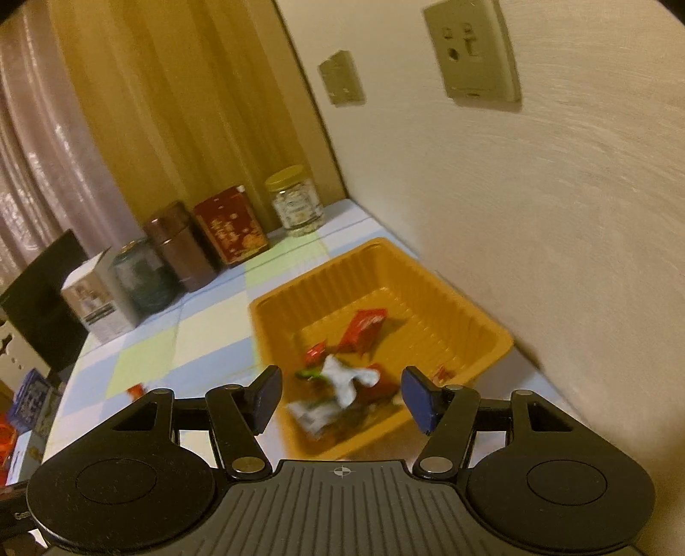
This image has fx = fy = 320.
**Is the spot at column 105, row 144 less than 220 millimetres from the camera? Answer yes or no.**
No.

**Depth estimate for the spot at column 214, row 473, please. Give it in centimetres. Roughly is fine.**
The camera is 5 centimetres from the spot at column 214, row 473.

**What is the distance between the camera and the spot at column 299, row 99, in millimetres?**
631 millimetres.

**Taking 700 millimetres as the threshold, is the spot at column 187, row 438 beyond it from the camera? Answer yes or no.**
No.

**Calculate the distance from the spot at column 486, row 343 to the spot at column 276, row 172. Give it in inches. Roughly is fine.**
About 24 inches, straight-line.

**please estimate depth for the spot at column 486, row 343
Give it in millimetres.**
Close to 274 millimetres.

